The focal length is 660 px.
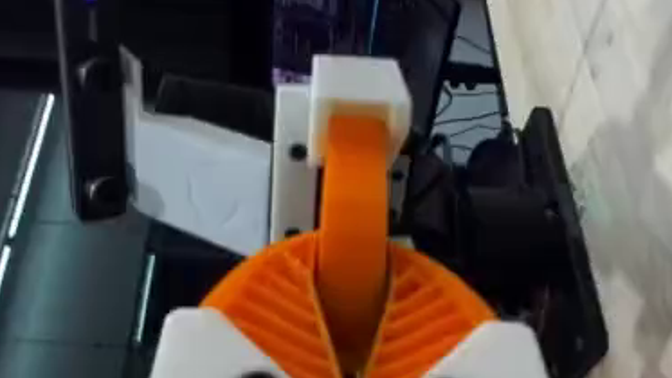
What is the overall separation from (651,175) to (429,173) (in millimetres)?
118

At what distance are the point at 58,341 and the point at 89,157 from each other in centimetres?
278.4

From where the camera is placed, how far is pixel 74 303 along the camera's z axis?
2.924 meters

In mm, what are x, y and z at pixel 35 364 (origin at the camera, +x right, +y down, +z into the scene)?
(-1266, 741, 2750)

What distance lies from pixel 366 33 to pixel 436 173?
2.932 feet

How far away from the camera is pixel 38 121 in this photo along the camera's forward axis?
3278mm

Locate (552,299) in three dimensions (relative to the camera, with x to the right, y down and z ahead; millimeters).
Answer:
(143, 73, 433)

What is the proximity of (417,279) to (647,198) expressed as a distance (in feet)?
0.749

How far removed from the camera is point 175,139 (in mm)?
330

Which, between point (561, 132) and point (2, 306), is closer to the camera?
point (561, 132)

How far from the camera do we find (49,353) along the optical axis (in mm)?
2787

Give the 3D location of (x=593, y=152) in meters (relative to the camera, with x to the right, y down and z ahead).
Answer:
(0.162, -0.023, 0.417)

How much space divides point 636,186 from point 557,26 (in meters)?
0.178

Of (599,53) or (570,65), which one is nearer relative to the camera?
(599,53)

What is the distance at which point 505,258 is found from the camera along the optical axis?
420 mm

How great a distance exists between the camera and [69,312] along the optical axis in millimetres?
2900

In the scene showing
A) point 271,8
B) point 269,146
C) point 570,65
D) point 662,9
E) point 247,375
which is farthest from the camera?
point 271,8

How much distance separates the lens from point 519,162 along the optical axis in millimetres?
512

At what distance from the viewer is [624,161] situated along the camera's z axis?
1.235ft

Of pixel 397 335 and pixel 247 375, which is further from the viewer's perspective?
pixel 397 335

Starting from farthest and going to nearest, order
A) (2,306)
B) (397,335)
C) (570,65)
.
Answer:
(2,306)
(570,65)
(397,335)

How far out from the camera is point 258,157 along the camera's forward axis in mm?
312
